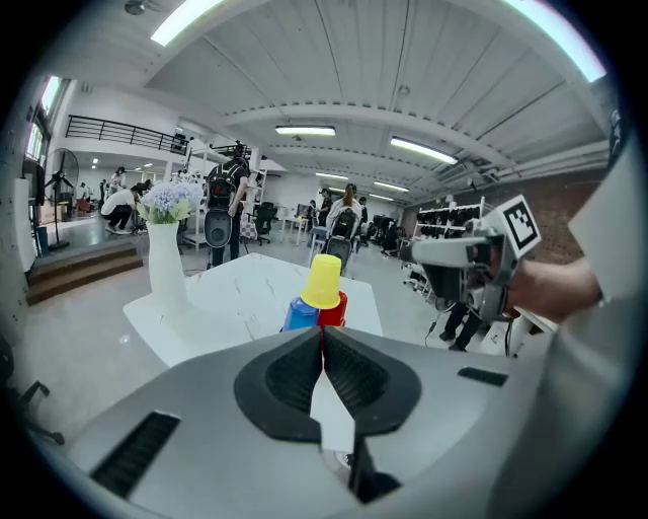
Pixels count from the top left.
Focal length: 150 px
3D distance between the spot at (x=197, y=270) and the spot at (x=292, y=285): 201 centimetres
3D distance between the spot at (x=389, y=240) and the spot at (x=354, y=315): 462 centimetres
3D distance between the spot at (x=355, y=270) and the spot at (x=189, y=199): 321 centimetres
